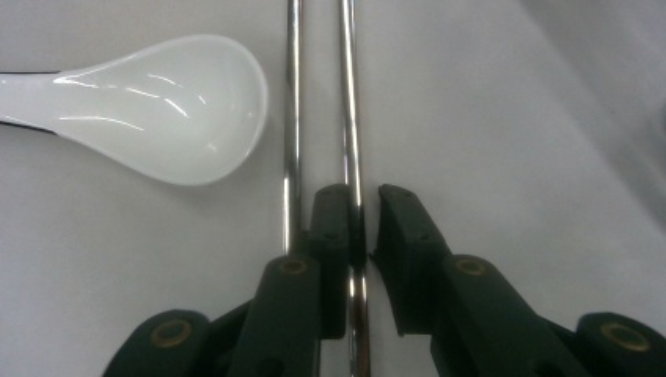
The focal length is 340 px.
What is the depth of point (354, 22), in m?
0.11
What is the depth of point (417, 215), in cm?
7.8
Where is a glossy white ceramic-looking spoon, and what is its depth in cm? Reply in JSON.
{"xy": [165, 107], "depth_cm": 9.9}
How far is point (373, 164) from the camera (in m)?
0.11
